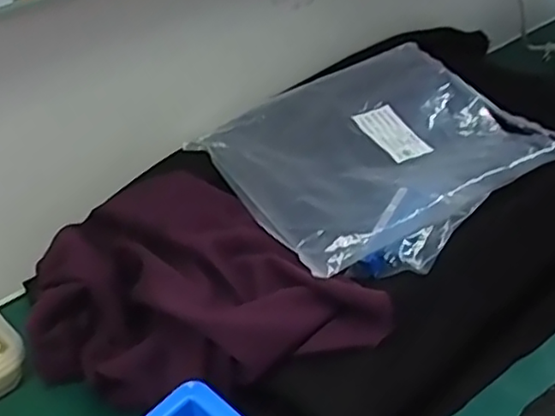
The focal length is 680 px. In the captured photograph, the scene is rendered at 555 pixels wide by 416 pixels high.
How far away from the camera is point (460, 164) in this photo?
1.802ft

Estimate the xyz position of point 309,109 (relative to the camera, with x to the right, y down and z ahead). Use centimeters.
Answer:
(2.8, -8.5, 58.2)

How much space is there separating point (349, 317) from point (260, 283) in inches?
2.52

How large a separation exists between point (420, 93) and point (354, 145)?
9.5cm

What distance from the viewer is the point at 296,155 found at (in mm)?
543

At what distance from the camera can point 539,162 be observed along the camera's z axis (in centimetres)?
54.5

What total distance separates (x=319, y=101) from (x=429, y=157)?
0.107 m

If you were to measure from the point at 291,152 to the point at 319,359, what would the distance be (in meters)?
0.188

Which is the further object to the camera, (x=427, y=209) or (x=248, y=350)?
(x=427, y=209)

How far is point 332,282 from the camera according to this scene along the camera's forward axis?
432 mm

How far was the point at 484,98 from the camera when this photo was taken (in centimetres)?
61.2

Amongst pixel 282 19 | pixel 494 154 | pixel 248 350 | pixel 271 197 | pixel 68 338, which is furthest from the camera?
pixel 282 19

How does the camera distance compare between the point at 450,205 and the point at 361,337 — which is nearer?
the point at 361,337

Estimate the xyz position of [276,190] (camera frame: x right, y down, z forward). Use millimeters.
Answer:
(-1, -13, 516)

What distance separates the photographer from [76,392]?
1.645ft

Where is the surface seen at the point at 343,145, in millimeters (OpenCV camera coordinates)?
(55, -52, 568)

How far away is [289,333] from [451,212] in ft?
0.528

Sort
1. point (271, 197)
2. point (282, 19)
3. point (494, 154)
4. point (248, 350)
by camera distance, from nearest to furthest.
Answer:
point (248, 350) → point (271, 197) → point (494, 154) → point (282, 19)

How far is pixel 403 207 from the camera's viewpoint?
0.483m

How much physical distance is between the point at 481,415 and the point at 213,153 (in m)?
0.288

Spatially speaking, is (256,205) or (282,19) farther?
(282,19)

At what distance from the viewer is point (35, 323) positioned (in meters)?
0.470

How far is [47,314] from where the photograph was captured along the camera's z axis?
0.467 metres
